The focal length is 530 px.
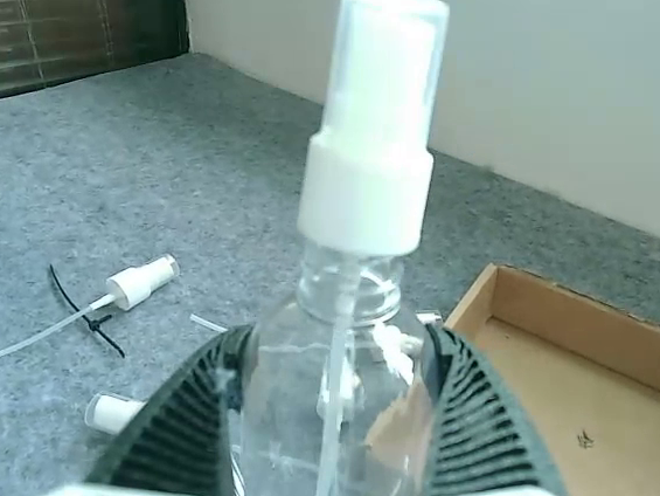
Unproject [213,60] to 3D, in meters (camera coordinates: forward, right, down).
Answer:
(0.703, -0.154, -0.248)

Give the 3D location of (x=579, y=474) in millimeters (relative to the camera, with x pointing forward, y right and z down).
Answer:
(255, 123, 111)

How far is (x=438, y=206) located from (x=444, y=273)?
8.8 centimetres

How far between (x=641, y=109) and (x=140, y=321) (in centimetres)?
39.0

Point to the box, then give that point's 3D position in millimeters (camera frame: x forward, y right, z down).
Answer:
(578, 388), at (295, 142, 80)

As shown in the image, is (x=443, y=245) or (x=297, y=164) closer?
(x=443, y=245)

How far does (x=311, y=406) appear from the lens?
0.10 m

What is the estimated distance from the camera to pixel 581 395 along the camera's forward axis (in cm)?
29.2

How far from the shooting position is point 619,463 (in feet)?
0.85

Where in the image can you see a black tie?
[94, 324]

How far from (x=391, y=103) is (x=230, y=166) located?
1.370 feet

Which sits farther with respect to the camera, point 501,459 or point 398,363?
point 398,363

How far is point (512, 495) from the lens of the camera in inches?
2.91

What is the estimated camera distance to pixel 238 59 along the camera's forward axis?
26.73 inches

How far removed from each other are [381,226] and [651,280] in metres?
0.36

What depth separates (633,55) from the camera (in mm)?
379

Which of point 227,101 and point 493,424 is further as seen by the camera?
point 227,101

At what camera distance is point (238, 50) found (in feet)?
2.20

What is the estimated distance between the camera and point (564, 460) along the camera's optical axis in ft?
0.85
